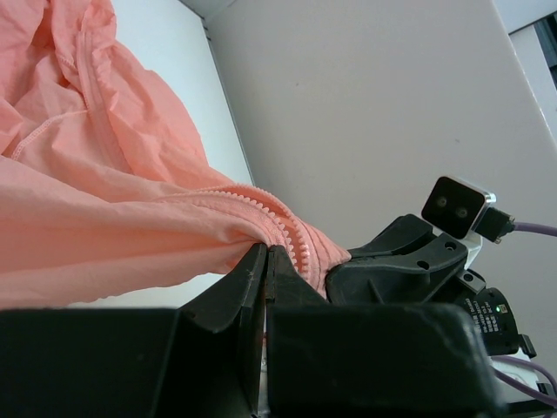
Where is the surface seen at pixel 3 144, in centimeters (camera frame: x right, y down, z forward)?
(-21.3, -5.3, 25.8)

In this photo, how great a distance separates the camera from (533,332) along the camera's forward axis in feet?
2.033

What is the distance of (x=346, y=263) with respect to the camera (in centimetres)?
17.4

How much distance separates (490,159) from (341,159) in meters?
0.285

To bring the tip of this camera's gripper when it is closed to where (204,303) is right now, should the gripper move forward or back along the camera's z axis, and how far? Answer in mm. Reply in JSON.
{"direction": "back", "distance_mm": 67}

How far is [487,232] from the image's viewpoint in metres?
0.242

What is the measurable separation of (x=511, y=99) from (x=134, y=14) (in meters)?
0.664

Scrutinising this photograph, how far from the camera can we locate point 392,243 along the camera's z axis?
0.221 metres

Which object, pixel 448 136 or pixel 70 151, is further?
pixel 448 136

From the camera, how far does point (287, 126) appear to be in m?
0.798

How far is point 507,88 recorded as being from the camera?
603 mm

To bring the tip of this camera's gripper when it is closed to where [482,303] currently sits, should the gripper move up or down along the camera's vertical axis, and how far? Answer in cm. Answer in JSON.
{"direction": "down", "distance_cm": 5.6}

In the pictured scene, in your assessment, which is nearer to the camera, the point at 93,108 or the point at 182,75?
the point at 93,108

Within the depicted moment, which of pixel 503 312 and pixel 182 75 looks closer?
pixel 503 312

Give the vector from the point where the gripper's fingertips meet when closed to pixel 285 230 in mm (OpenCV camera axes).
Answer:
(8, -8, 12)

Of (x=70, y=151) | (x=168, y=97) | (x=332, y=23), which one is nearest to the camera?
(x=70, y=151)

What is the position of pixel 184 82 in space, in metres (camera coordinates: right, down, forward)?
(-0.176, -0.240, 0.619)

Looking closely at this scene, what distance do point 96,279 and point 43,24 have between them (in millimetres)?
328

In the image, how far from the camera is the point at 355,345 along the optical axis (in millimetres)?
32

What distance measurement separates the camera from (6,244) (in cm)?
18.7

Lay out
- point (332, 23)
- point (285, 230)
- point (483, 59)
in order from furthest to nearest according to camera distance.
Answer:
point (332, 23) > point (483, 59) > point (285, 230)

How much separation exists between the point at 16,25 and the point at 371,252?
36.8 cm

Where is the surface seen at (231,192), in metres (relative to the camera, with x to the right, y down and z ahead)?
(-0.025, -0.010, 0.172)

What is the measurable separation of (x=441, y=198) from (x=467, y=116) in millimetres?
473

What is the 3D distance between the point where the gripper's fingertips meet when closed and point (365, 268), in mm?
59

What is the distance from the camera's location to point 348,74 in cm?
73.1

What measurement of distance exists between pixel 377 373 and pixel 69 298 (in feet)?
0.643
